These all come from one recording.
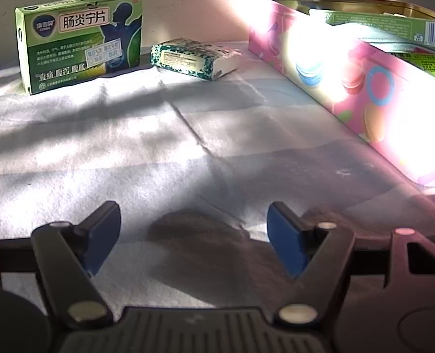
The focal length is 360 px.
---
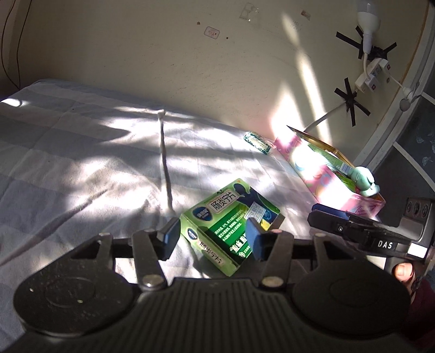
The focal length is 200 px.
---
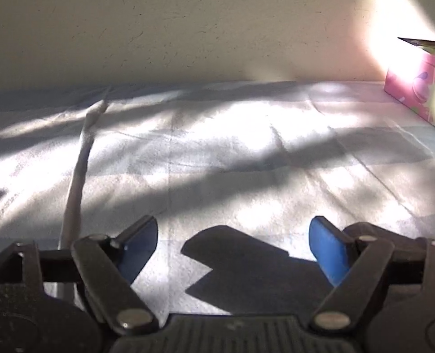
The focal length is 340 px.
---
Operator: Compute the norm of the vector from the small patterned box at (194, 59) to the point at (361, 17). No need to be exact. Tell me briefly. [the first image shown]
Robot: ~21 cm
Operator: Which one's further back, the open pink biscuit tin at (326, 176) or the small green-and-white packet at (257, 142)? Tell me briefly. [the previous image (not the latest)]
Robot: The small green-and-white packet is deeper.
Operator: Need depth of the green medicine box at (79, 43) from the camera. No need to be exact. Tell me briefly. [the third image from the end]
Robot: About 29 cm from the camera.
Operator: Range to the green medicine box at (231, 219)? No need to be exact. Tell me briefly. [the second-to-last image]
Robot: Maybe 21 cm.
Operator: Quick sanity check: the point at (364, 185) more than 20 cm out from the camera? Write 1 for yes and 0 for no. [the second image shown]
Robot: 1
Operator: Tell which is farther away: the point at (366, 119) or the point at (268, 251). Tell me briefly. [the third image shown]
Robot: That's the point at (366, 119).
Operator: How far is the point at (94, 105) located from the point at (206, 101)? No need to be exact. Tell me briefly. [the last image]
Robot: Straight line: 11 cm.
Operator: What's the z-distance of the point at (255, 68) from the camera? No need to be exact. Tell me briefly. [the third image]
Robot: Looks like 38 cm.
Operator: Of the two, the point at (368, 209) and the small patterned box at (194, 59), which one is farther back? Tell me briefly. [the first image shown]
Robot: That's the small patterned box at (194, 59).
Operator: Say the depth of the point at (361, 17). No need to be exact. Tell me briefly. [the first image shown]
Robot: The point at (361, 17) sits about 37 cm away.
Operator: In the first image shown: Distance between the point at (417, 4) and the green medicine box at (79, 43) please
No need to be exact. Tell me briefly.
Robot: The distance is about 53 cm.
